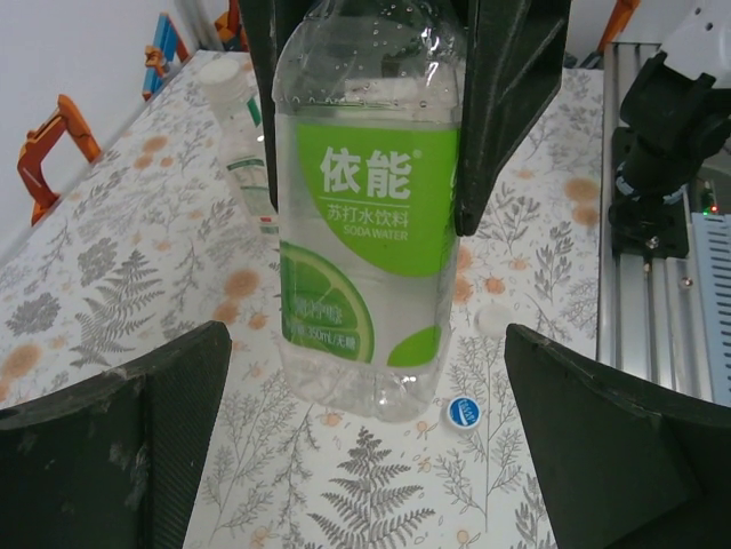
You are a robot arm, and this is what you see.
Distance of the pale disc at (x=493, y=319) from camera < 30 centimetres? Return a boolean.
false

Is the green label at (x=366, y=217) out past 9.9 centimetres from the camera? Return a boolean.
true

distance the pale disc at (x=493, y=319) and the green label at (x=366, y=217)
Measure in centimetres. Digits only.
34.5

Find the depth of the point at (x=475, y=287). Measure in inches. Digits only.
18.3

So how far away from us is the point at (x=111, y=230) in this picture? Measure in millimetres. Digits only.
585

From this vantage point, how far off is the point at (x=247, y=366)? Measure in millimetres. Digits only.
446

